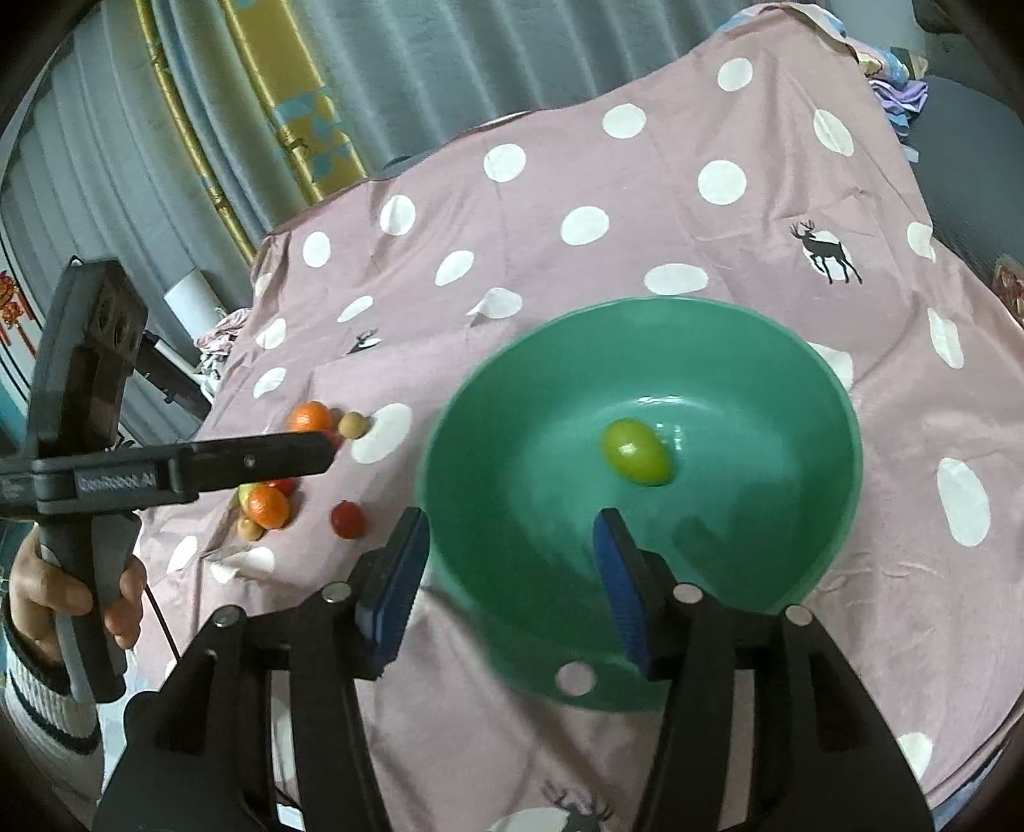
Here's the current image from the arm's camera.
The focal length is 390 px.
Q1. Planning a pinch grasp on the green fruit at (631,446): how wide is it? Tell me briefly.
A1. Maybe 3.0 centimetres.

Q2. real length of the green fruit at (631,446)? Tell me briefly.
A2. Around 4.5 centimetres long.

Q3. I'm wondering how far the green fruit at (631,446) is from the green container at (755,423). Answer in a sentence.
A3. My estimate is 8.1 centimetres.

